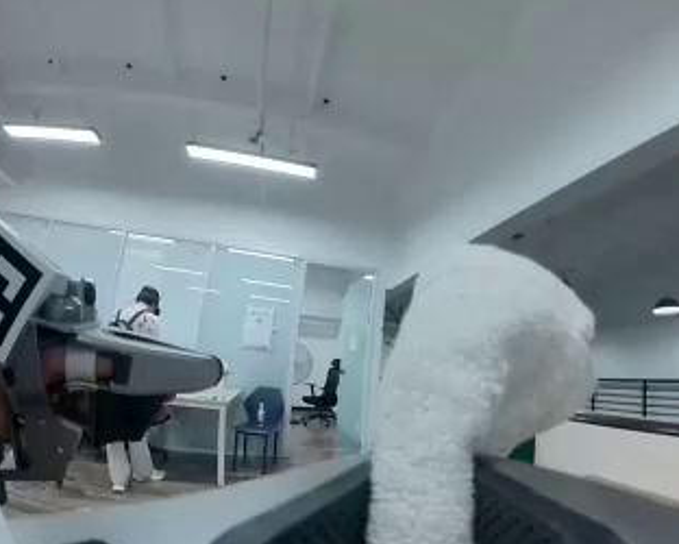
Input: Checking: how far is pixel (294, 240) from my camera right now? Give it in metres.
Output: Approx. 4.0 meters.
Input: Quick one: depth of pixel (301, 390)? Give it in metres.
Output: Approx. 5.5 meters.
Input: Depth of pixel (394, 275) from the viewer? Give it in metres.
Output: Approx. 4.0 meters.
